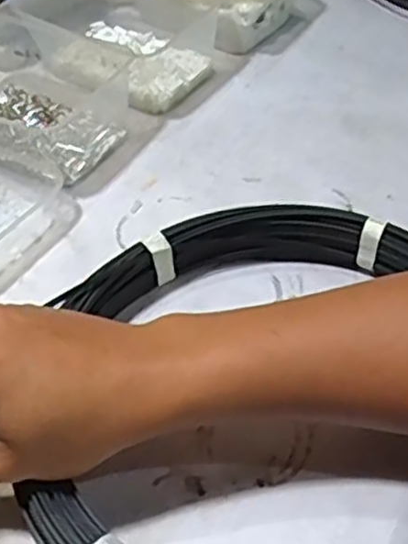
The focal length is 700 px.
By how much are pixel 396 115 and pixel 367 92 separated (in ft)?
0.144

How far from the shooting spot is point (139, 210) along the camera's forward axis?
55.1cm

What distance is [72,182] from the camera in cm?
58.1

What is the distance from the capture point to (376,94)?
2.013ft

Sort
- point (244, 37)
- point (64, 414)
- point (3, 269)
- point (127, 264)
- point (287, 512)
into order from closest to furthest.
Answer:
point (64, 414) → point (287, 512) → point (127, 264) → point (3, 269) → point (244, 37)

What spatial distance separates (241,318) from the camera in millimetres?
350

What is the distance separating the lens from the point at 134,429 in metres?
0.327

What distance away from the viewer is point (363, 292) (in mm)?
344

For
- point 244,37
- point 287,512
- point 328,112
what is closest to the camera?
point 287,512

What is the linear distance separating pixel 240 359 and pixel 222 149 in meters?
0.298

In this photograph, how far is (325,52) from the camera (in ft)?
2.241

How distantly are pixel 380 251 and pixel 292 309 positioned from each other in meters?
0.134

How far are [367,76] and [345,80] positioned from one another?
0.021 meters

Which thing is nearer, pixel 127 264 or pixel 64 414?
pixel 64 414

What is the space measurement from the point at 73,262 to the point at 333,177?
0.690ft

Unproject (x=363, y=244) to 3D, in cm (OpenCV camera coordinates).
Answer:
(10.6, -1.9, 45.9)

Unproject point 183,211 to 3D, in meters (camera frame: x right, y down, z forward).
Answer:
(-0.015, -0.047, 0.547)

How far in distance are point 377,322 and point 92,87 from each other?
432 millimetres

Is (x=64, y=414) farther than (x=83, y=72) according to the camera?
No

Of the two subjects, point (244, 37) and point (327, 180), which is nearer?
point (327, 180)

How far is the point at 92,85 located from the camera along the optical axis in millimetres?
663

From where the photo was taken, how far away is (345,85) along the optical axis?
0.641 m

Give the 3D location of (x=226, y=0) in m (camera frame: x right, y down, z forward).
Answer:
(0.022, -0.252, 0.647)
